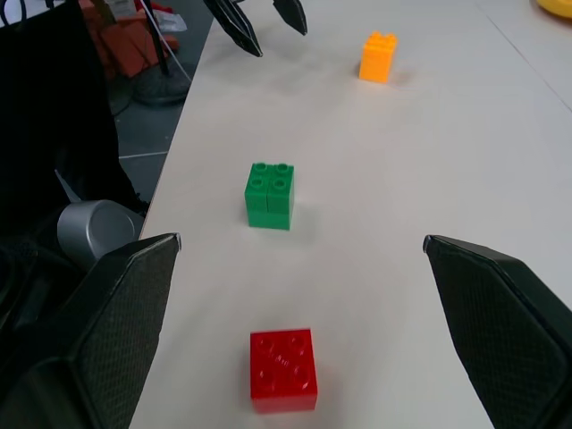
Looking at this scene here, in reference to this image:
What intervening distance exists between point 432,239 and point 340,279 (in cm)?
12.6

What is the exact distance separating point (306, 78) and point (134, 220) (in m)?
0.267

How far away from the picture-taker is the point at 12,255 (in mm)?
305

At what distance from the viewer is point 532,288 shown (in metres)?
0.065

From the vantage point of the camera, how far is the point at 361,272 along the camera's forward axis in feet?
0.728

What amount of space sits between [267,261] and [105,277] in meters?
0.169

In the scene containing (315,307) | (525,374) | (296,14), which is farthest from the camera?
(296,14)

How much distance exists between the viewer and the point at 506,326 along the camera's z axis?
0.066 metres

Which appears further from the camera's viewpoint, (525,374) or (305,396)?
(305,396)

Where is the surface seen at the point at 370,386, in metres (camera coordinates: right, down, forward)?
(0.045, 0.087, 0.177)

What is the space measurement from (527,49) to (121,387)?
509 millimetres

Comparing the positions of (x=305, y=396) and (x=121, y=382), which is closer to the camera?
(x=121, y=382)

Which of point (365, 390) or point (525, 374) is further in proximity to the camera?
point (365, 390)

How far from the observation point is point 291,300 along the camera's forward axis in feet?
0.696

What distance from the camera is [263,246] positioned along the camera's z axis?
24.2cm

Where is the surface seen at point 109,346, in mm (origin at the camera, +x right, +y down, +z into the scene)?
(-30, 23, 61)

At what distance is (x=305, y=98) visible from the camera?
0.353 metres

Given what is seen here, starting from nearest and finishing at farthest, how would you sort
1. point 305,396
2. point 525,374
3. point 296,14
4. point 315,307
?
point 525,374, point 305,396, point 315,307, point 296,14

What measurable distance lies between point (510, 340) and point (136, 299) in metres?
0.073

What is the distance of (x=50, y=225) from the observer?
0.383 m

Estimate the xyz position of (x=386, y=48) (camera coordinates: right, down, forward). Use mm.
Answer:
(103, -161, 341)

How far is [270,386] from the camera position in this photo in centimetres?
14.9

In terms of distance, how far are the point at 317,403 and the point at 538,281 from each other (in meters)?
0.139
